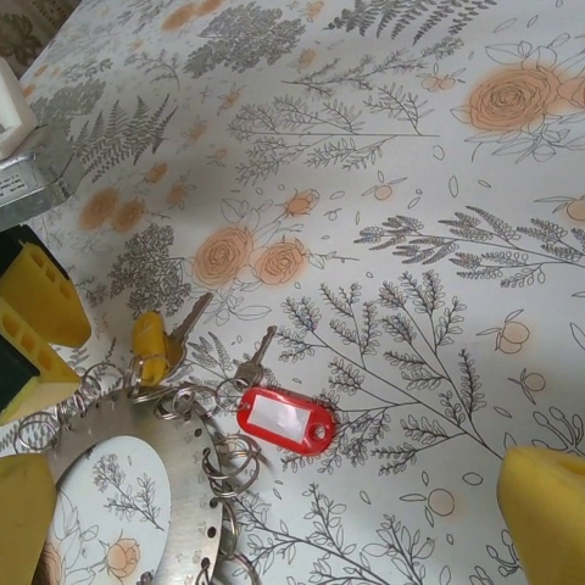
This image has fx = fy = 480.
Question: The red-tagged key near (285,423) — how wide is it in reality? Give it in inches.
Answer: The estimated width of the red-tagged key near (285,423) is 1.0 inches.

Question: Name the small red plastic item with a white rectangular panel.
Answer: It is a key tag.

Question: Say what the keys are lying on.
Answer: The keys are lying on a white covering with a floral and leaf pattern.

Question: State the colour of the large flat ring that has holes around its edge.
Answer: Silver grey.

